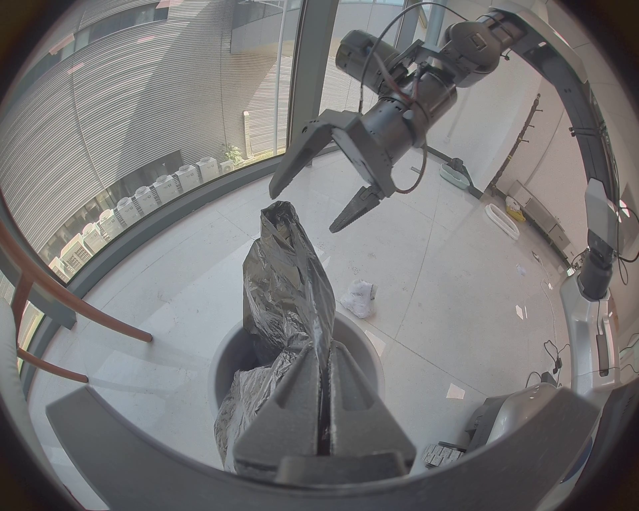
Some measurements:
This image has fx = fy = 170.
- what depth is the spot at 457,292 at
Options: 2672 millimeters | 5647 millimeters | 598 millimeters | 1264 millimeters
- 598 millimeters
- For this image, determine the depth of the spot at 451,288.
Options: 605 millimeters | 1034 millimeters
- 605 millimeters
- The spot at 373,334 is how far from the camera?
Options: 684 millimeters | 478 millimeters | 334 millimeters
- 478 millimeters
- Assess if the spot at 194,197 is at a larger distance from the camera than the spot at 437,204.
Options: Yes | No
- No
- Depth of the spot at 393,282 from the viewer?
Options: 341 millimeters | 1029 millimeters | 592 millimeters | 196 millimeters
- 592 millimeters
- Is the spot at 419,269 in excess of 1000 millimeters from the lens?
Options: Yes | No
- No
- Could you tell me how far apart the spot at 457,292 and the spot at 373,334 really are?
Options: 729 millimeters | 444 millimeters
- 444 millimeters
